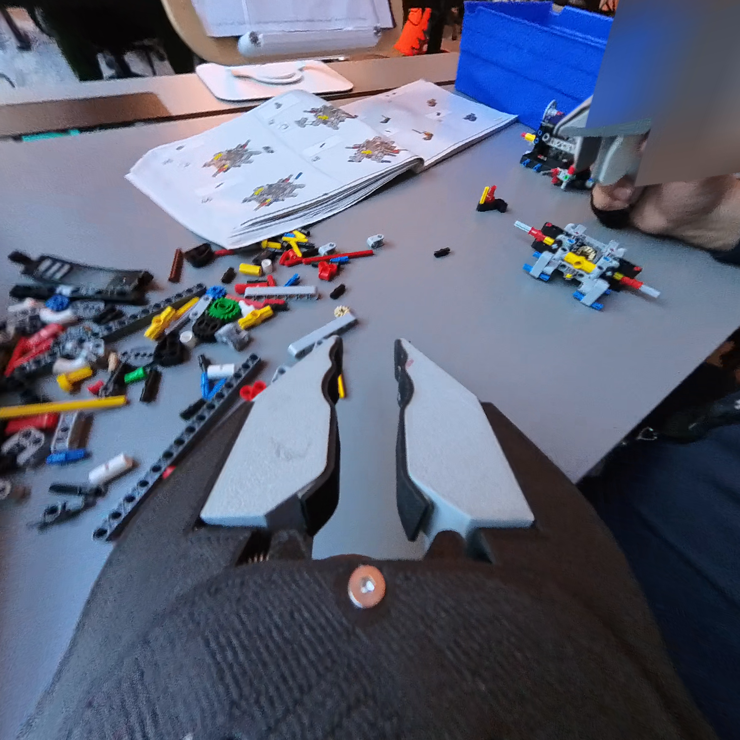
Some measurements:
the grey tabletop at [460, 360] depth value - 22.4 centimeters
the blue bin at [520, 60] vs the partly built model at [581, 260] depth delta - 19.2 centimeters
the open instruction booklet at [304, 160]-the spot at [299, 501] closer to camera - the spot at [299, 501]
